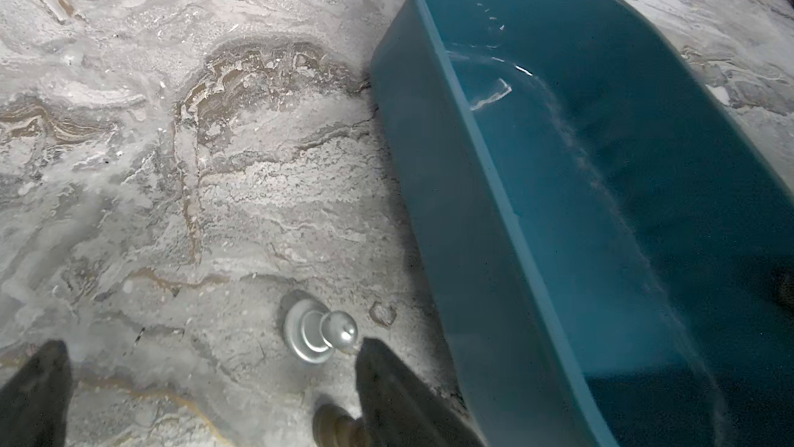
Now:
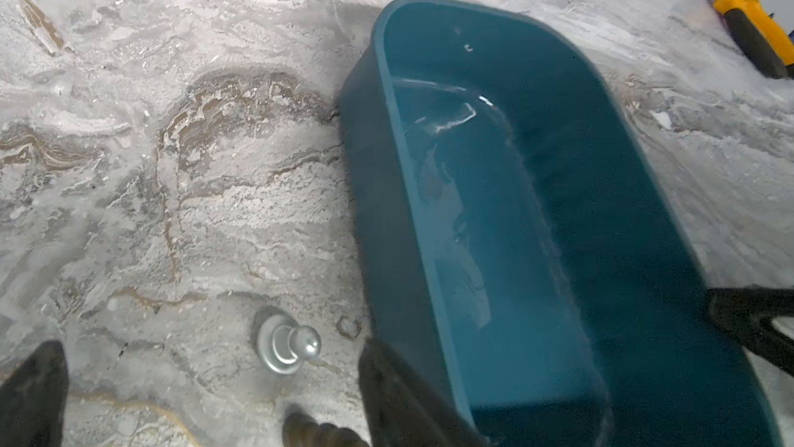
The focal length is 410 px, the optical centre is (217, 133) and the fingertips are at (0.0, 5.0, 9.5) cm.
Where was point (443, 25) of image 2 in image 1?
out of view
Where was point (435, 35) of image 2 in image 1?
out of view
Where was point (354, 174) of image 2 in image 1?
[389, 148]
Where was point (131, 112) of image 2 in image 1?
[146, 83]
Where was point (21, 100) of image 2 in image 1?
[28, 70]
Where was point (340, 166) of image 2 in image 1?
[371, 141]
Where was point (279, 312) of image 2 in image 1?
[308, 296]
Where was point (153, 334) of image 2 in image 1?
[172, 318]
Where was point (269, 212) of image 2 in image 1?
[294, 190]
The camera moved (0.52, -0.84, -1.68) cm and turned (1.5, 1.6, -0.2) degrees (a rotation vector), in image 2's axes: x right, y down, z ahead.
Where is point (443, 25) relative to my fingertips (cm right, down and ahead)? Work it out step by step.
In image 1: out of view, so can't triangulate
Depth ≈ 25.9 cm
Right of the camera ≈ 14.3 cm
Down from the camera ≈ -6.4 cm
Offset = (right, down, depth) - fingertips = (14.3, -6.4, 25.9) - (0.0, 5.0, 9.5) = (14.3, -11.4, 16.4) cm
Is that point where the fingertips would close? no
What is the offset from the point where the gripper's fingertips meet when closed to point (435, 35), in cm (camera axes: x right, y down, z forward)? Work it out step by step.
In image 1: out of view, so can't triangulate
Depth ≈ 26.5 cm
Right of the camera ≈ 14.2 cm
Down from the camera ≈ -5.9 cm
Offset = (right, down, depth) - fingertips = (14.2, -5.9, 26.5) - (0.0, 5.0, 9.5) = (14.2, -10.9, 17.0) cm
Is that point where the fingertips would close? no
